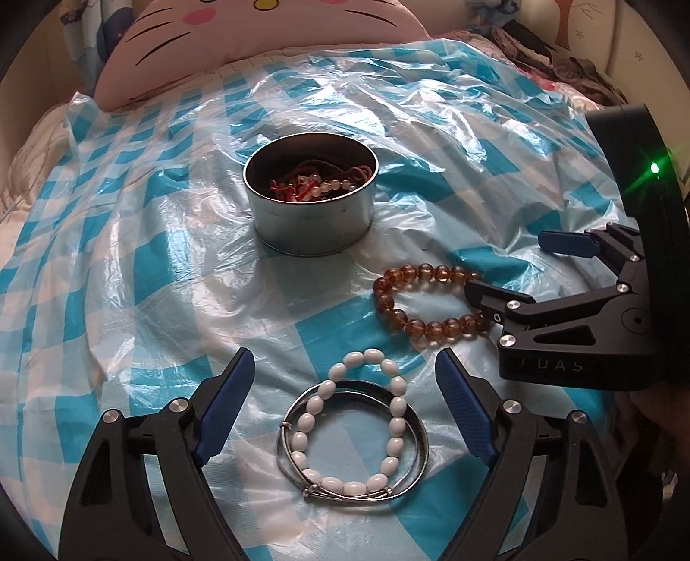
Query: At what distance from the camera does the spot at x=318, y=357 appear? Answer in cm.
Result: Its depth is about 13.9 cm.
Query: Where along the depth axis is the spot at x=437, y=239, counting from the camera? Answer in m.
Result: Roughly 0.180 m from the viewpoint.
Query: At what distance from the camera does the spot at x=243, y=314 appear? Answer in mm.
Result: It's about 152 mm away.
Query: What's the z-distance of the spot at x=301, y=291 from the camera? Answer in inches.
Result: Approximately 6.5 in.
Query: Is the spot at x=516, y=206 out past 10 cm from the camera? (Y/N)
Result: Y.
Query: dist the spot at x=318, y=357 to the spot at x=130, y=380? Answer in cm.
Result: The distance is about 11.5 cm.
